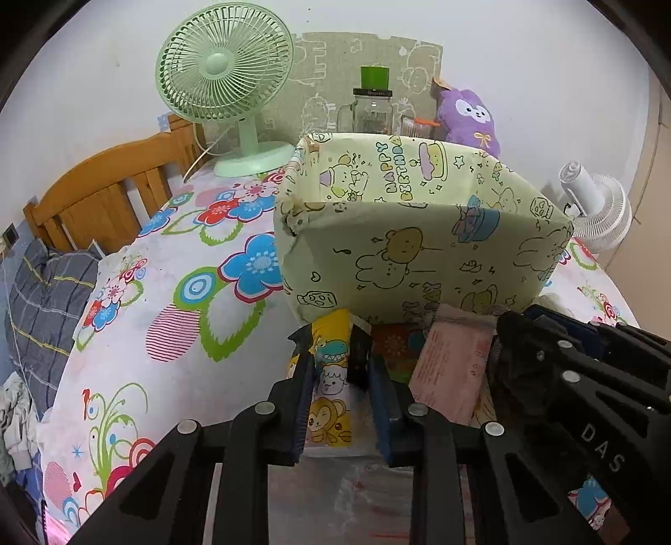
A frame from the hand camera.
How much farther than point 122,280 is point 152,221 from the camera in inches? A rough figure will do. Just the number.
4
I want the one farther from the camera, point 501,370 or point 386,491.
point 501,370
what is distance between point 152,221 and point 386,491
Measure in inches. A rough figure will do. Just the number.
17
Under 10 inches from the camera, point 167,180?
Nope
Is point 326,222 further back in the scene than point 438,340?
Nope
